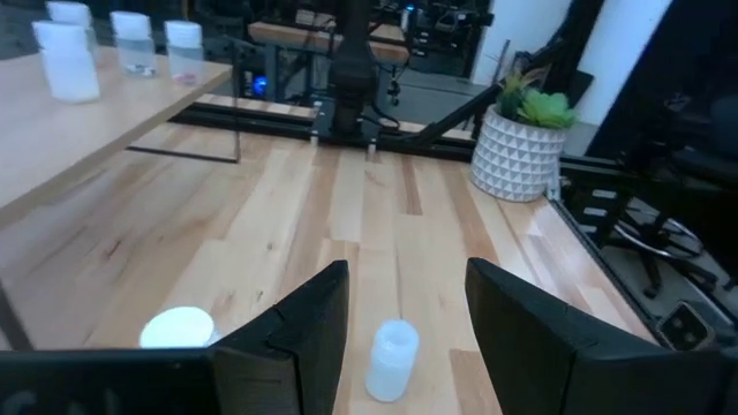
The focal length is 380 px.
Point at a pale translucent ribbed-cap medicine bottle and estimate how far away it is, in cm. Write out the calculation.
Pixel: (132, 23)
Edge pixels: (117, 47), (152, 40)
Size in pixels = √((152 − 117)² + (47 − 40)²) = 36 px
Physical size ≈ 3.6 cm
Distance from the camera = focal length × physical size ÷ size in pixels = 380 × 3.6 ÷ 36 = 38.0 cm
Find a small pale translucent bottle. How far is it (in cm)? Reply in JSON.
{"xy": [182, 30], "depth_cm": 38.6}
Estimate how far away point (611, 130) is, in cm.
243.6
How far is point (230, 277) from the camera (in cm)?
37.7
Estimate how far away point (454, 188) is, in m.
0.627
